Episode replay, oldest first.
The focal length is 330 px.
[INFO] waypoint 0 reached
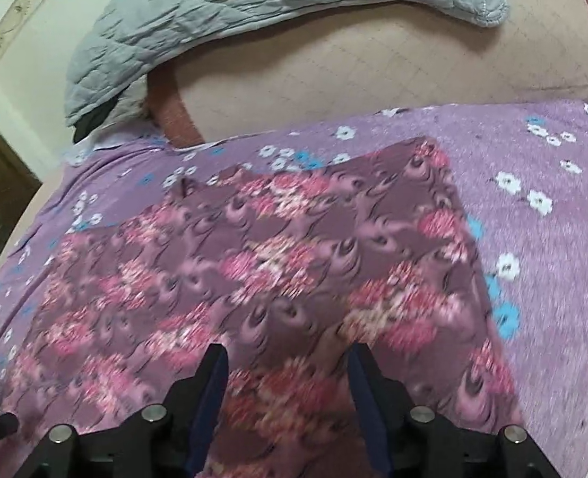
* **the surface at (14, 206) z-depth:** 34.6 inches.
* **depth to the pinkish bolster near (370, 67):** 14.3 inches.
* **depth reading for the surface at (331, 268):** 8.6 inches.
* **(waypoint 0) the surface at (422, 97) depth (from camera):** 14.6 inches.
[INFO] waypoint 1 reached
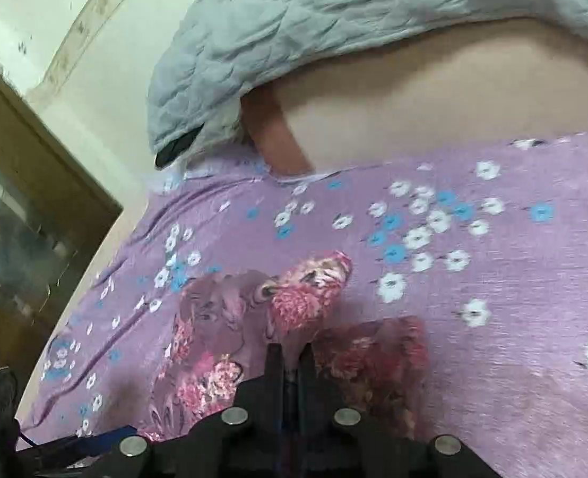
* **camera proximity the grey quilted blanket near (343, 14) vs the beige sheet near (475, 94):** The grey quilted blanket.
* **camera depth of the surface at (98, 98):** 34.0 inches.
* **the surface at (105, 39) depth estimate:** 27.0 inches.
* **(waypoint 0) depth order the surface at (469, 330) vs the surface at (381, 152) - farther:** The surface at (381, 152).
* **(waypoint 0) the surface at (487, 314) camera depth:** 6.4 inches.
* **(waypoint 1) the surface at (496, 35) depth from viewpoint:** 9.8 inches.
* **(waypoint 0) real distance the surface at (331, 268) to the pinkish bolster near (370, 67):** 11.3 inches.
